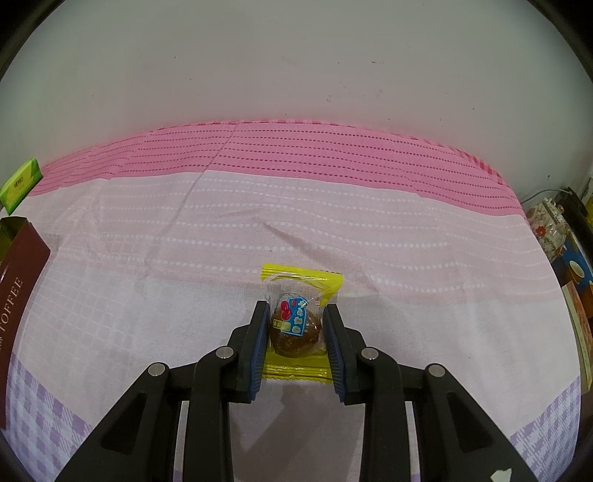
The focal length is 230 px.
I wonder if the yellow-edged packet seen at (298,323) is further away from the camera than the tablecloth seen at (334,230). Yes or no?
No.
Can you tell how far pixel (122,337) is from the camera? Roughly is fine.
Approximately 4 inches.
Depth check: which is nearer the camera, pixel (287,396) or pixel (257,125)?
Pixel (287,396).
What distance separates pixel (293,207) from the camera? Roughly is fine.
Approximately 7 inches.
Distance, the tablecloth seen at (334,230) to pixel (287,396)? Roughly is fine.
Approximately 5 inches.
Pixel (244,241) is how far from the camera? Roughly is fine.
Approximately 6 inches.
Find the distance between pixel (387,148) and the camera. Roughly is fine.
Approximately 11 inches.
